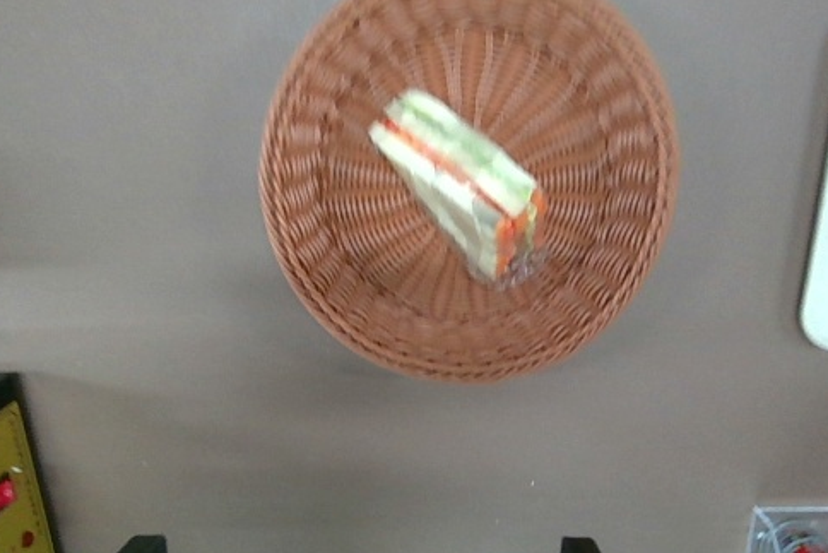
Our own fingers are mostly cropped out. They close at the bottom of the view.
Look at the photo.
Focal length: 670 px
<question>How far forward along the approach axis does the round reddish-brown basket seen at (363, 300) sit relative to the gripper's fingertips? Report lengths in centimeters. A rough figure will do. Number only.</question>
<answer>36</answer>
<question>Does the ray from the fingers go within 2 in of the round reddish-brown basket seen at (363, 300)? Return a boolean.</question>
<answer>True</answer>
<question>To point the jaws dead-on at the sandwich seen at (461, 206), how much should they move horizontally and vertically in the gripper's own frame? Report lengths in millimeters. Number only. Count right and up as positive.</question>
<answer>[40, 89]</answer>
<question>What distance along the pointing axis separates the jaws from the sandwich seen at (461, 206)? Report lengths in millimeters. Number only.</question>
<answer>268</answer>
